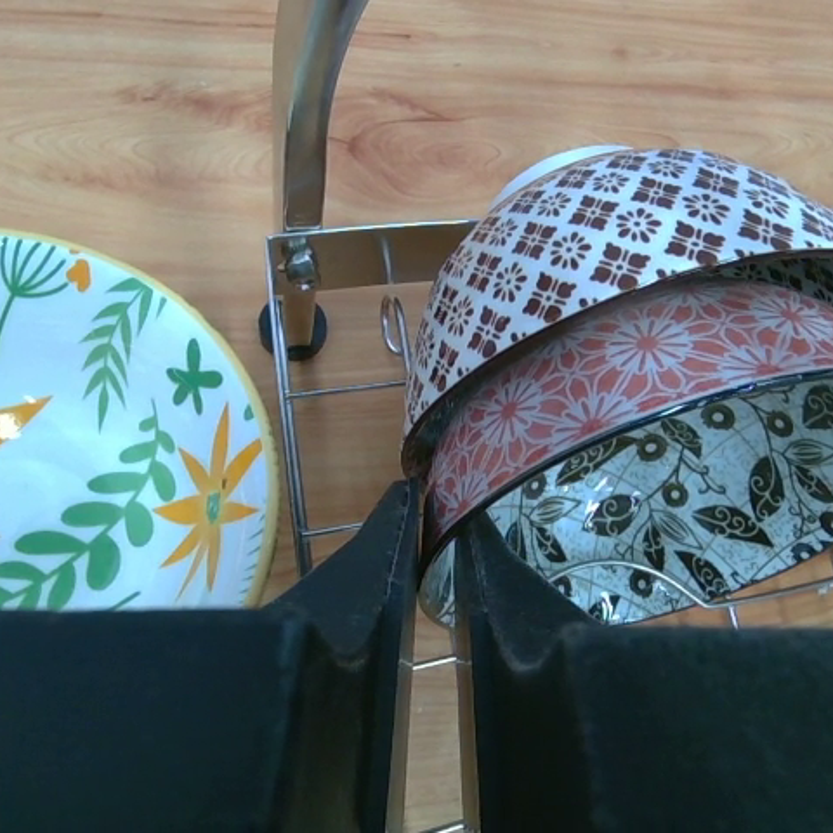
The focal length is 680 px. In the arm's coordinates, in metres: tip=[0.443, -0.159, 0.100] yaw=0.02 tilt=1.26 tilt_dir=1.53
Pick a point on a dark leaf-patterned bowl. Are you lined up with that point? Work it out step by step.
Dark leaf-patterned bowl: pixel (615, 224)
Where the gripper would land, going straight down: (439, 507)
Gap right in the picture ≈ 0.019 m
Gap up in the picture ≈ 0.039 m
Picture right, in the arm's axes = (cos(yaw), sin(yaw)) = (cos(0.02), sin(0.02)) = (1.000, 0.020)
Picture up, in the arm's axes = (-sin(yaw), cos(yaw)) = (-0.020, 1.000)
Move = gap right × picture right + gap up × picture up = 0.019 × (1.000, 0.020) + 0.039 × (-0.020, 1.000) = (0.018, 0.039) m
New position = tip + move = (0.443, -0.159) + (0.018, 0.039) = (0.461, -0.120) m
Distance to move = √(0.018² + 0.039²) = 0.043 m
Lined up (within 0.02 m)? 0.043 ≥ 0.02, so no
